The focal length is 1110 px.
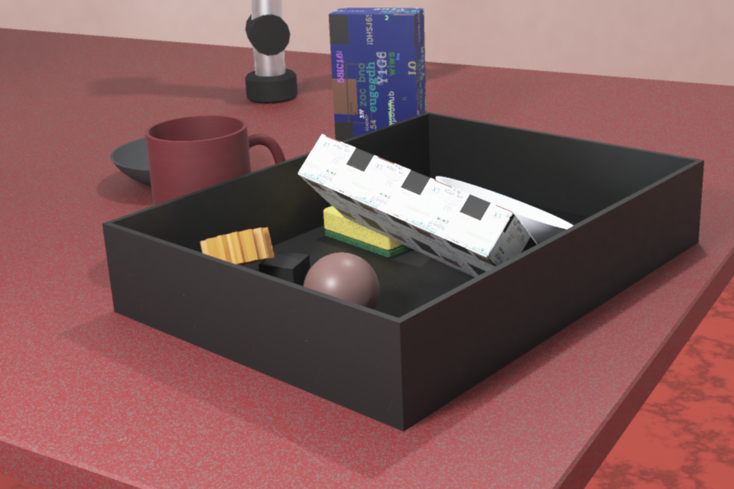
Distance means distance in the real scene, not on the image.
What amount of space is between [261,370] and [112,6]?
260.1 centimetres

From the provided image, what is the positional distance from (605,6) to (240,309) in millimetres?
3388

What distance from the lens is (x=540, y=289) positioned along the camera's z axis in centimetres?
78.1

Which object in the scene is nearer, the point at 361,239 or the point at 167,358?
the point at 167,358

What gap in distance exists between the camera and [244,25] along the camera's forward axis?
3358 mm

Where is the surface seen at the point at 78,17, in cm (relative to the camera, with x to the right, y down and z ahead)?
(-81.6, -64.3, 314.0)

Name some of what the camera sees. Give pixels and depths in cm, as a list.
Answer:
- box (414, 208): 83.6 cm

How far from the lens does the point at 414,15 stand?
111.6 cm

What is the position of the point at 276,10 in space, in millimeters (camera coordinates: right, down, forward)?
(-120, -311, 1475)

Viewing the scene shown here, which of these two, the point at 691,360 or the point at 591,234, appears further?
the point at 691,360

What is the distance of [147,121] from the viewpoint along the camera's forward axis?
1.44 metres

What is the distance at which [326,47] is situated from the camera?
3497 millimetres

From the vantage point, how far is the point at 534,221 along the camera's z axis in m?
0.87

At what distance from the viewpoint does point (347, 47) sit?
45.14 inches

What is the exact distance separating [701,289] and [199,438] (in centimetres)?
41.9

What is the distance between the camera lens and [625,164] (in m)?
0.99

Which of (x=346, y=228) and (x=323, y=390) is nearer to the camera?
(x=323, y=390)

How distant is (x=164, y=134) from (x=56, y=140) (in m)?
0.43
